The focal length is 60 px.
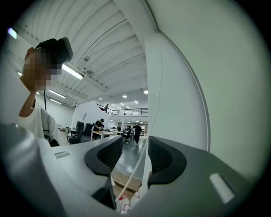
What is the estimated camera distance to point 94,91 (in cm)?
246.1

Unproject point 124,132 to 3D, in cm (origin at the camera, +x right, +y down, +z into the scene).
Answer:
(-75.1, 177.0, 412.9)

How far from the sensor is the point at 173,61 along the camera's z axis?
248 millimetres

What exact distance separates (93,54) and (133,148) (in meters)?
3.656

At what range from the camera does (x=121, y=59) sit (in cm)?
115.7

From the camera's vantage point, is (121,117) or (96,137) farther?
(121,117)

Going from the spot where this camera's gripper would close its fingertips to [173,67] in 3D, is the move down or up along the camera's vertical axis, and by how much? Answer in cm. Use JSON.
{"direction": "up", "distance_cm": 22.6}

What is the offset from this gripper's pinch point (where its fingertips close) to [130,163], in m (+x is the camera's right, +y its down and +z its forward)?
(-0.150, 1.703, 1.473)

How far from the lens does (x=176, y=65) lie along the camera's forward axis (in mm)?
237

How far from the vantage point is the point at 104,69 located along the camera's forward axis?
55.87 inches

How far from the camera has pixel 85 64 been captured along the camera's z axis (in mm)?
1189

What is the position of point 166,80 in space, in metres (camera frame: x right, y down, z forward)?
(0.128, -0.103, 0.239)

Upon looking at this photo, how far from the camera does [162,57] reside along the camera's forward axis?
0.933ft

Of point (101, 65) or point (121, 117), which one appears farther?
point (121, 117)

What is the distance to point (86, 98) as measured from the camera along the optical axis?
2843 mm

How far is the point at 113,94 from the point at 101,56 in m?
1.305

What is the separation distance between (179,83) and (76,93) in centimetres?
383.7

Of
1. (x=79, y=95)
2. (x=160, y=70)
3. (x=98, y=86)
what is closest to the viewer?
(x=160, y=70)

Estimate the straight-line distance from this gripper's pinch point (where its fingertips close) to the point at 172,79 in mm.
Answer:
257

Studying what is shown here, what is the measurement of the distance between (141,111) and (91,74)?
3.770m

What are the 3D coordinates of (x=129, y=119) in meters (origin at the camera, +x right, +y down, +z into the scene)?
(-0.404, 1.000, 4.577)

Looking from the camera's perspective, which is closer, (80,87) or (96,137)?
(80,87)

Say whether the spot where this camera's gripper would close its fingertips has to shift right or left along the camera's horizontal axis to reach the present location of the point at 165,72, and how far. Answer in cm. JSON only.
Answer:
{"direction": "right", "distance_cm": 14.4}

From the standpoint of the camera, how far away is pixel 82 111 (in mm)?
3640

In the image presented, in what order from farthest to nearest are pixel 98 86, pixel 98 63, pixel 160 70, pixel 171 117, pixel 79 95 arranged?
pixel 79 95
pixel 98 86
pixel 98 63
pixel 160 70
pixel 171 117

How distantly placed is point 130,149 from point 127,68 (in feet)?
10.156

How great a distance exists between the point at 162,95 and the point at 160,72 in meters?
0.122
